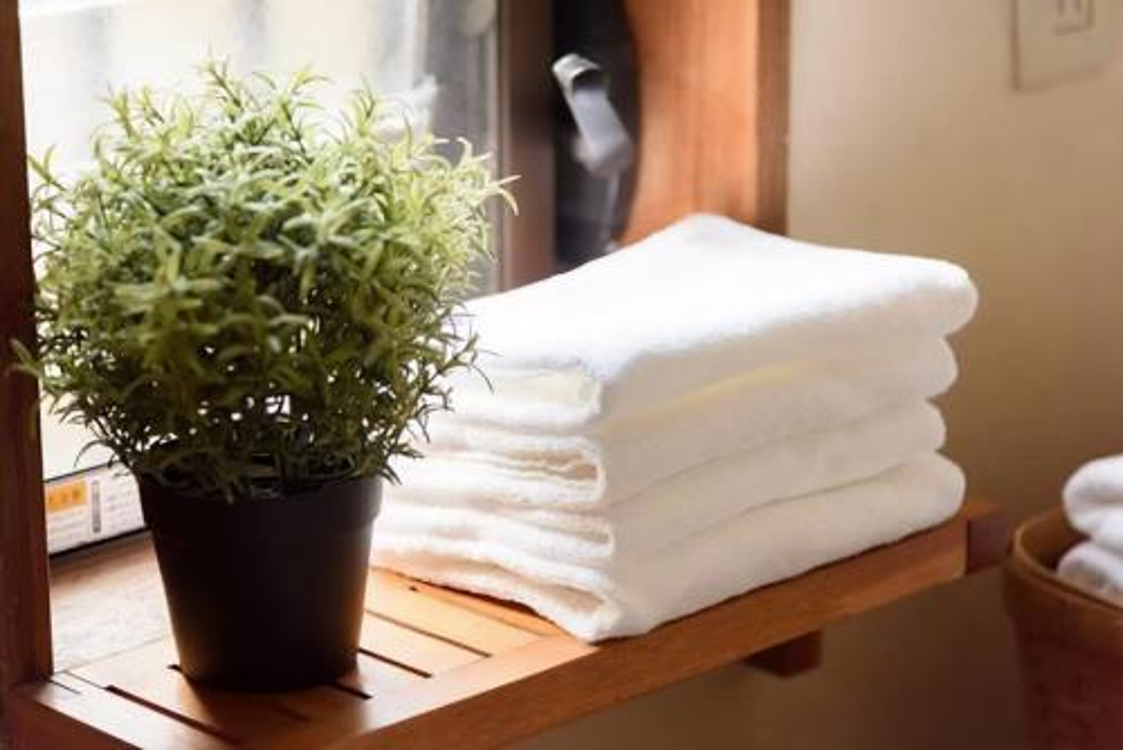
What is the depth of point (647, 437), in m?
1.34
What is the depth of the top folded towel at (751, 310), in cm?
137.2
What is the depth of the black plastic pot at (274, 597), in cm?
121.0
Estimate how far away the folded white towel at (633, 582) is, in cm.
135.7
